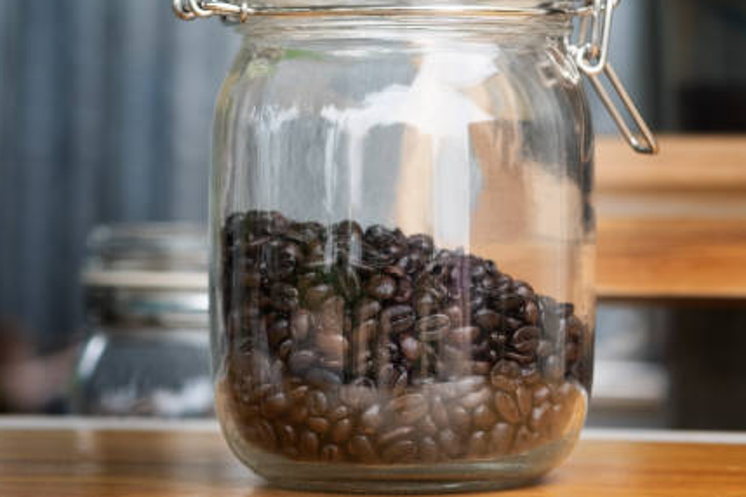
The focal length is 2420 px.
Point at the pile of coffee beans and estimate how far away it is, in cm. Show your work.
Pixel: (390, 346)
Opposite edges: (223, 308), (581, 388)
Size in the image = √((581 − 223)² + (388 − 308)²) = 367 px
Actual size ≈ 10.2 cm
Distance from the camera = focal length × actual size ÷ size in the image = 2420 × 10.2 ÷ 367 = 67.3 cm
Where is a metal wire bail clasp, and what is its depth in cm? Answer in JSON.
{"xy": [600, 37], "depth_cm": 71.9}
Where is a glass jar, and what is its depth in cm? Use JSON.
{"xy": [404, 186], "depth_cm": 68.7}
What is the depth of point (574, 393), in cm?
70.4
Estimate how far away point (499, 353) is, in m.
0.68
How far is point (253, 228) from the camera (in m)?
0.69
